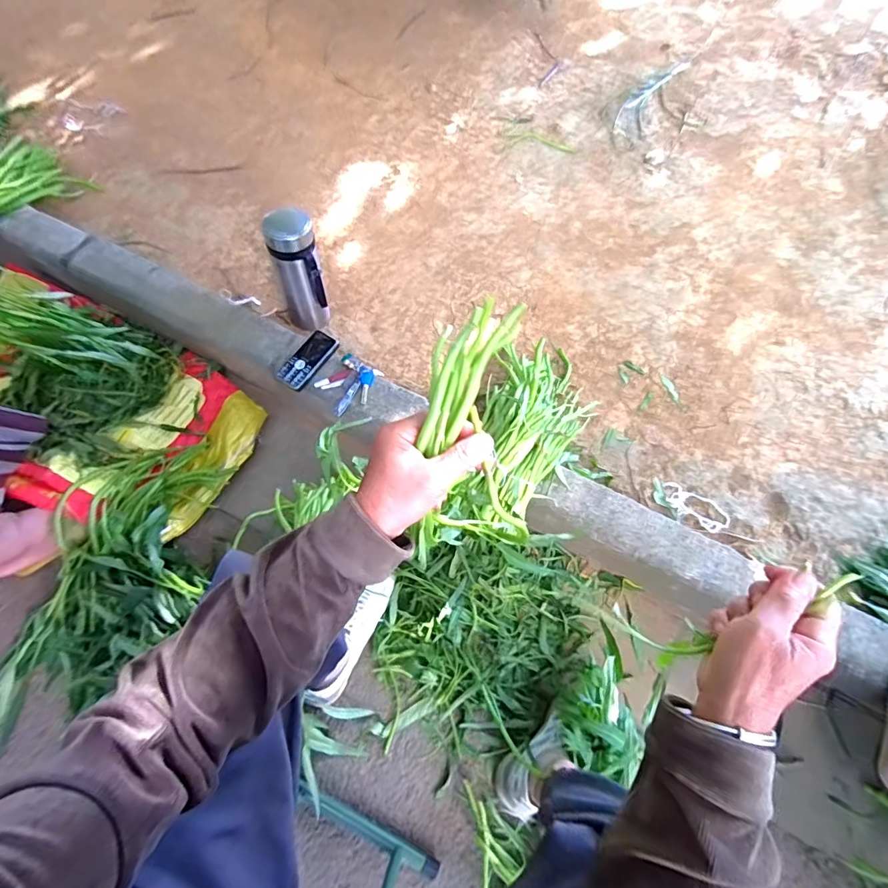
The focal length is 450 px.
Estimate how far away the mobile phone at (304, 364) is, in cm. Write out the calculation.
Edges: (329, 335), (285, 384)
True span parallel to the image plane ≈ 12.2 cm
Apparent span = sqrt((329 - 285)^2 + (384 - 335)^2) = 66 px
Depth = focal length * true span / apparent span = 450 * 12.2 / 66 = 83.2 cm
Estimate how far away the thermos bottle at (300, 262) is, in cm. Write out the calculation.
Edges: (283, 208), (307, 331)
True span parallel to the image plane ≈ 24.2 cm
Apparent span = sqrt((307 - 283)^2 + (331 - 208)^2) = 125 px
Depth = focal length * true span / apparent span = 450 * 24.2 / 125 = 87.1 cm
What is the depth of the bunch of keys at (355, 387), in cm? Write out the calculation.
Edges: (334, 417), (381, 372)
True span parallel to the image plane ≈ 12.1 cm
Apparent span = sqrt((381 - 334)^2 + (417 - 372)^2) = 65 px
Depth = focal length * true span / apparent span = 450 * 12.1 / 65 = 83.8 cm
